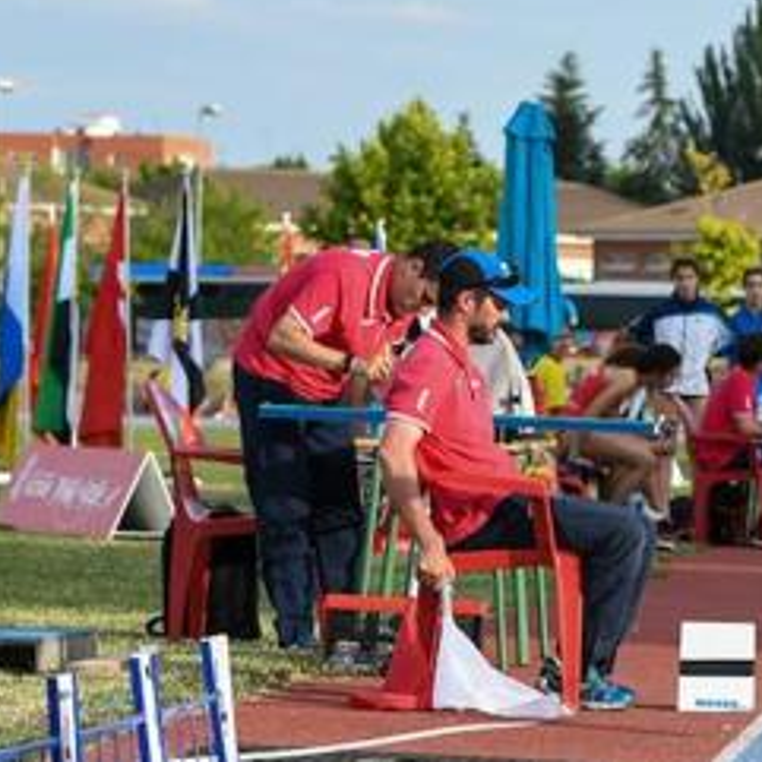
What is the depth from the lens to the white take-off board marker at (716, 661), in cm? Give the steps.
Edge pixels: (716, 621), (716, 712)
Real size across the line of sight ≈ 30.5 cm
Size in the image = 712 - 621 = 91 px
Focal length ≈ 3780 px
Depth = focal length × real size / size in the image = 3780 × 30.5 / 91 = 1266.9 cm
